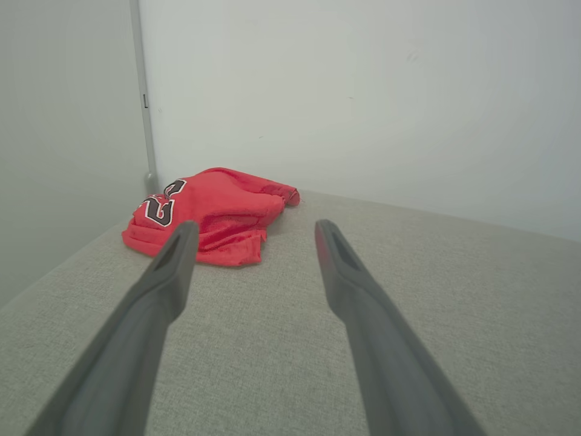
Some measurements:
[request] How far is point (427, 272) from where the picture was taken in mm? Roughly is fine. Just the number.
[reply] 356
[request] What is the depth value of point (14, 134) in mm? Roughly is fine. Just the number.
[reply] 468
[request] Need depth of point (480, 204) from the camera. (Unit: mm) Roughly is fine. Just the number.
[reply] 707
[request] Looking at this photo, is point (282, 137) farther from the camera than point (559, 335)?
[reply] yes
